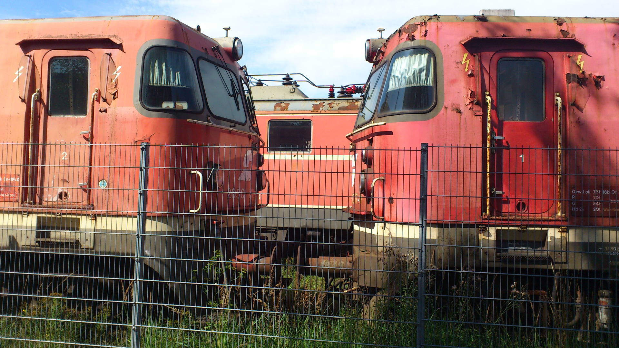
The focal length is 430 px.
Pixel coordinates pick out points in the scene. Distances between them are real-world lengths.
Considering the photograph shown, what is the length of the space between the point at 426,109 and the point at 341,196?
1.38m

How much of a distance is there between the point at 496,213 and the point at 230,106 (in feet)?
11.7

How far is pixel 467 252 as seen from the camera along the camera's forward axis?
3.79 m

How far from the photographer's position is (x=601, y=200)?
3.64 m

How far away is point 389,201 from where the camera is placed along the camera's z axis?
4.48 metres

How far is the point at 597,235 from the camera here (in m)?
4.11

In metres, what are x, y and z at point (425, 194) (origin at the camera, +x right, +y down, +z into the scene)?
(0.96, 0.17, 3.55)

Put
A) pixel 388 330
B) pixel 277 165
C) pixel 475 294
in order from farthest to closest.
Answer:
1. pixel 277 165
2. pixel 475 294
3. pixel 388 330

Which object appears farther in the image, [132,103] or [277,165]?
[277,165]

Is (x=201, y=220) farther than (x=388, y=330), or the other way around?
(x=201, y=220)

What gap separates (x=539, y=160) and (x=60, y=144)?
192 inches

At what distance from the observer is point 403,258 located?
4016mm

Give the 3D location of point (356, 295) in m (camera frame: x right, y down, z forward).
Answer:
(0.47, 1.22, 4.30)

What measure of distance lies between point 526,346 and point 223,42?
5139 millimetres

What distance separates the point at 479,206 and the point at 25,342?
4.62 m

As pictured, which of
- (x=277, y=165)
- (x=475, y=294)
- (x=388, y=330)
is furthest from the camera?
(x=277, y=165)

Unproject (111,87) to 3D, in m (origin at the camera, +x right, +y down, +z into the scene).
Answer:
(-2.18, -0.95, 4.73)

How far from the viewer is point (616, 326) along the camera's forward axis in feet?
12.4

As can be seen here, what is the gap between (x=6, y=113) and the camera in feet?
16.2

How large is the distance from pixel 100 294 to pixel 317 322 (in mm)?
2759

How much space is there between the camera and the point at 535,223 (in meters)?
4.10

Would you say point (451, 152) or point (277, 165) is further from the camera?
point (277, 165)

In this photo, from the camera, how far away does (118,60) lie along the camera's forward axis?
187 inches
